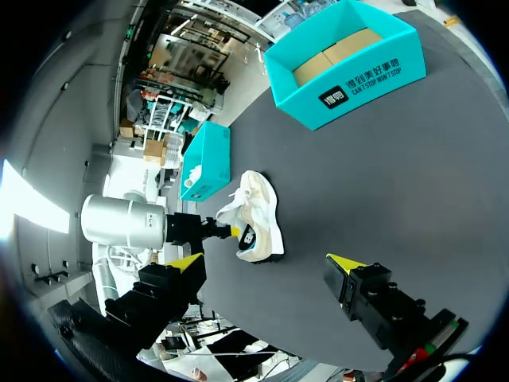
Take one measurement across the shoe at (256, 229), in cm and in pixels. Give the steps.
True size ~ 21.1 cm
Edge pixels: (237, 189), (270, 256)
Apparent size = sqrt((270 - 237)**2 + (256 - 189)**2) = 75 px
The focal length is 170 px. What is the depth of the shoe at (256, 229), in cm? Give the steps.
Distance = focal length * true size / apparent size = 170 * 21.1 / 75 = 47.8 cm
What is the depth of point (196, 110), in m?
2.997
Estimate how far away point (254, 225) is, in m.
0.422
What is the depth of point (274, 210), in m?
0.475
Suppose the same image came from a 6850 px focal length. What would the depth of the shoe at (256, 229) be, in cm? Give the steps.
Distance = focal length * true size / apparent size = 6850 * 21.1 / 75 = 1927.1 cm
